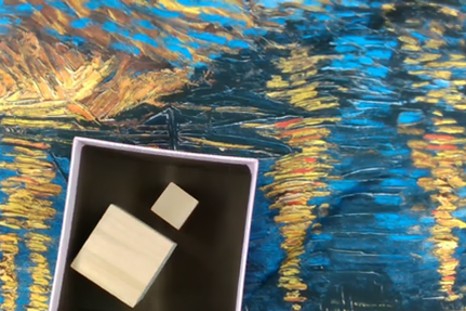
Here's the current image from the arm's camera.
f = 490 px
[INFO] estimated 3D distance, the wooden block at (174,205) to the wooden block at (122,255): 6.5 cm
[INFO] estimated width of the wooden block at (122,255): 6.2 cm
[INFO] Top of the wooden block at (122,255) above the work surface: 5.7 cm
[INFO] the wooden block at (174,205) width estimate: 2.9 cm
